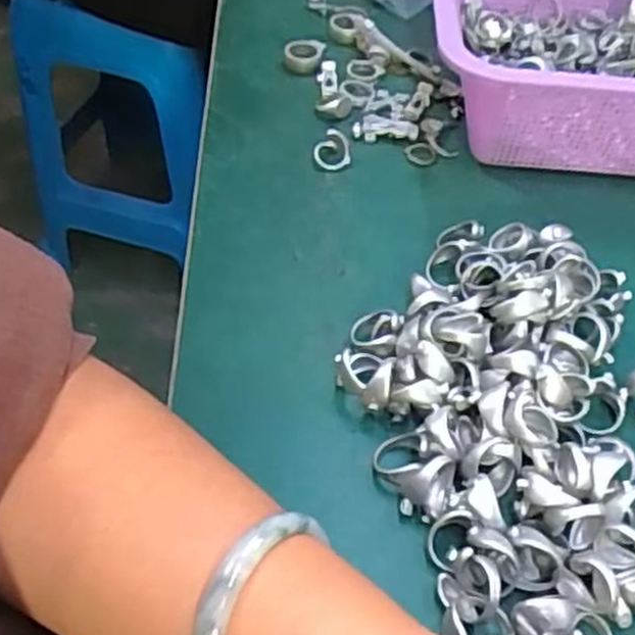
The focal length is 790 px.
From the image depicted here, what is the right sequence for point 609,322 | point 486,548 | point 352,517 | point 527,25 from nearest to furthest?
point 486,548 < point 352,517 < point 609,322 < point 527,25

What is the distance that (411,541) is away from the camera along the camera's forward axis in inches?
12.72

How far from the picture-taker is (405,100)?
0.531 meters

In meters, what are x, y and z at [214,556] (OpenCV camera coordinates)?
(-0.033, 0.079, 0.257)

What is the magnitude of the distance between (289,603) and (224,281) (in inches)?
8.54

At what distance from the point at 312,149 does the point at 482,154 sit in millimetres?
104

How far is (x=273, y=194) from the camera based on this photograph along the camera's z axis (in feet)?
1.540

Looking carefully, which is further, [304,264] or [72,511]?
[304,264]

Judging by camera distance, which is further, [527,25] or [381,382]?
[527,25]

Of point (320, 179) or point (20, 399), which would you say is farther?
point (320, 179)

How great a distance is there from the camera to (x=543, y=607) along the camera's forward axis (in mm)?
279

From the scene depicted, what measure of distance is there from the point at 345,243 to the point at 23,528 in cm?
23.6

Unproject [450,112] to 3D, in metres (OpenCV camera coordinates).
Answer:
(0.089, -0.135, 0.528)

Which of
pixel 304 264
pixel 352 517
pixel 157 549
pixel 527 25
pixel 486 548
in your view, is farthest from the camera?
pixel 527 25

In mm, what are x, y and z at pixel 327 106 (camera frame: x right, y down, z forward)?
(8, -135, 520)

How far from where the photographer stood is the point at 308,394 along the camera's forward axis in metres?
0.372

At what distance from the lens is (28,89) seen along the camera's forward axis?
47.35 inches

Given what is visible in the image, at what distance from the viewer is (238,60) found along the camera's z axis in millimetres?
553

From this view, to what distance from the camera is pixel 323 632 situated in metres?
0.231

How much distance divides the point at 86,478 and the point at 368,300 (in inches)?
7.49

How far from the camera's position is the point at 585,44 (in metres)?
0.541

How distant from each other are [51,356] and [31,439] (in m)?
0.029

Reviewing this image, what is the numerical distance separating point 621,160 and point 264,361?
258mm
